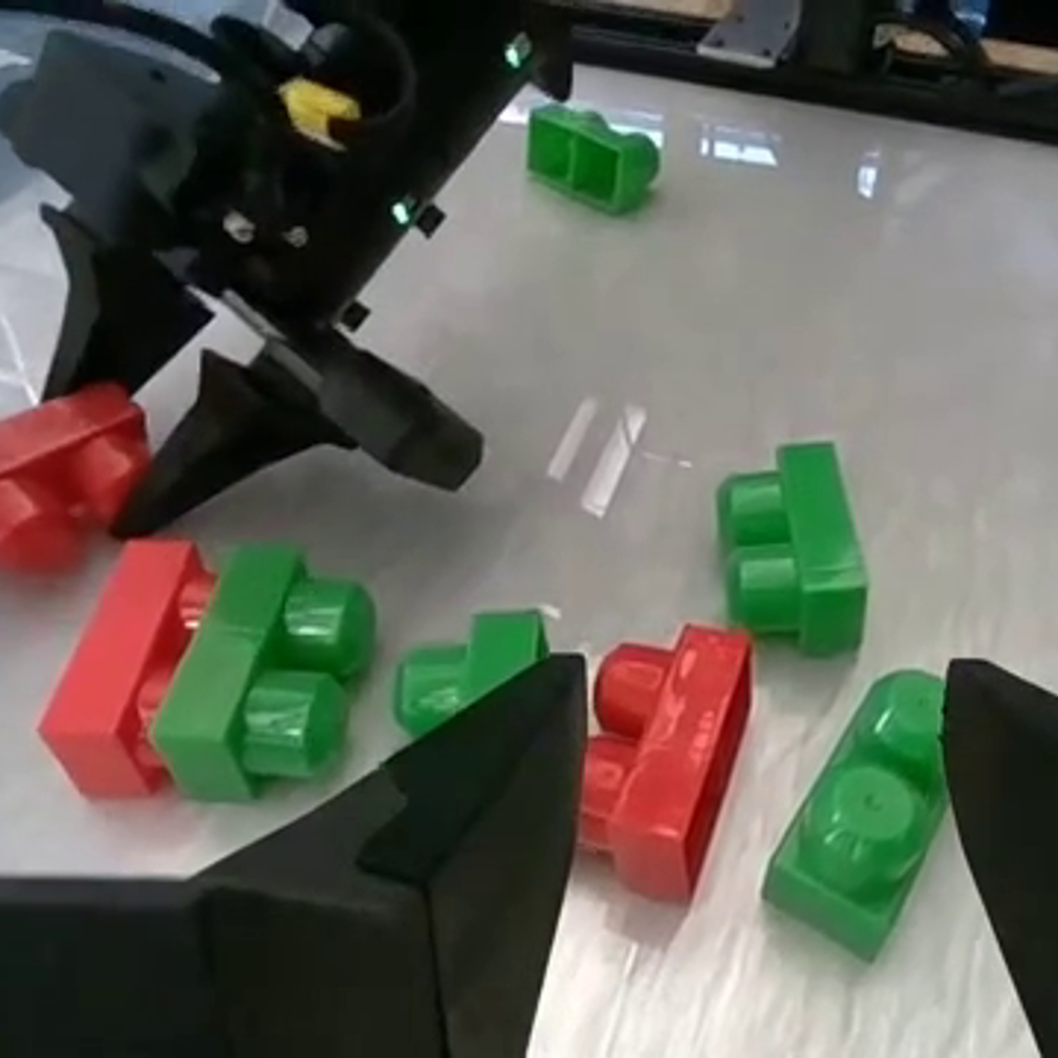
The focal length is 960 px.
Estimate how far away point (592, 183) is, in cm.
47.6
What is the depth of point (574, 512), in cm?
33.1
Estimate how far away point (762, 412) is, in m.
0.375
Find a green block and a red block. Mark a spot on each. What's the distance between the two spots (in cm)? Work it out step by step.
Green block: pixel (859, 809), depth ≈ 21.7 cm
Red block: pixel (674, 747), depth ≈ 23.3 cm
Gap across the image ≈ 4.3 cm
Depth gap = 23.3 − 21.7 = 1.6 cm
Straight-line distance = √(gap across the image² + depth gap²) = √(4.3² + 1.6²) = 4.6 cm
